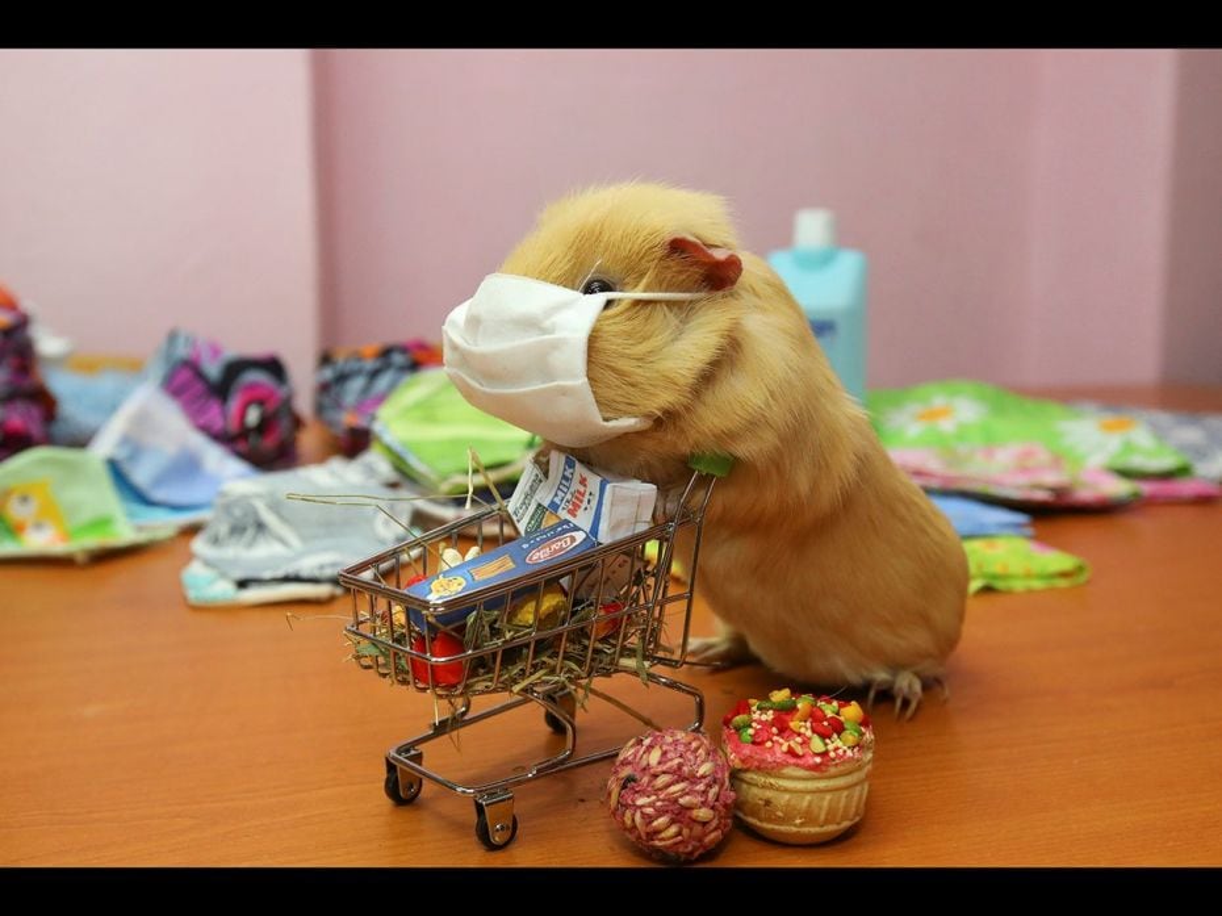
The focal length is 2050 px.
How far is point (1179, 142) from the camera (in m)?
1.601
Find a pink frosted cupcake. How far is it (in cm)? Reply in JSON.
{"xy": [799, 765], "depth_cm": 70.9}
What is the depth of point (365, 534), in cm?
112.7
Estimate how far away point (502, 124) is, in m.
1.670
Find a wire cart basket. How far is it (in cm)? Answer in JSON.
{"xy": [526, 638], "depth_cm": 70.3}
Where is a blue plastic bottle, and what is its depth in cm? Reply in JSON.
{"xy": [828, 293], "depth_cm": 131.6}
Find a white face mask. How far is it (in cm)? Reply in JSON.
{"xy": [534, 358], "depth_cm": 71.4}
